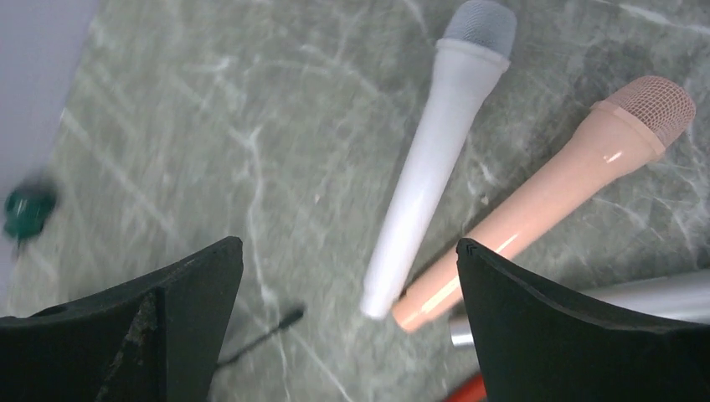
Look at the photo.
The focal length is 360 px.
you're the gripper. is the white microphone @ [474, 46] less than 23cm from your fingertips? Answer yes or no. yes
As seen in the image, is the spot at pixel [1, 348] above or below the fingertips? below
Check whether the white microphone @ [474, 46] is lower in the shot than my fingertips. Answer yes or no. no
